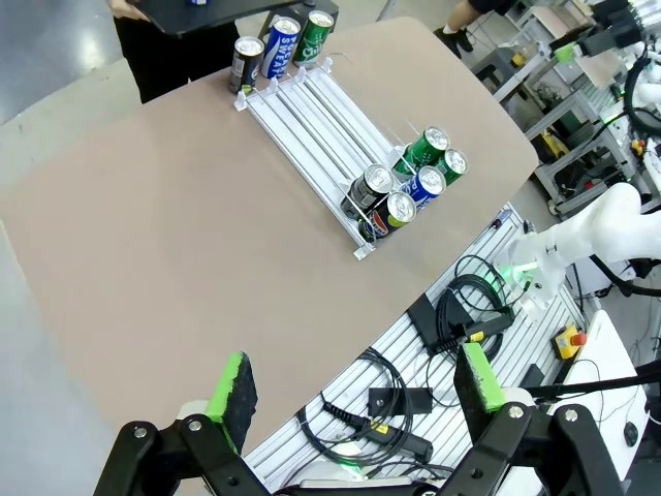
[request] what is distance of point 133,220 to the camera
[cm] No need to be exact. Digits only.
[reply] 54
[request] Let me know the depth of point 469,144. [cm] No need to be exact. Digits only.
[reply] 86
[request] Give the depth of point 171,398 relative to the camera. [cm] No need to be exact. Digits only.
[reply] 49
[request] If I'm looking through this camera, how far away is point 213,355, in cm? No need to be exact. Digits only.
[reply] 53
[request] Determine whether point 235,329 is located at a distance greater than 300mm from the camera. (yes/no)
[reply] Yes
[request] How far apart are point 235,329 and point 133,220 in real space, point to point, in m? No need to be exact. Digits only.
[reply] 0.24
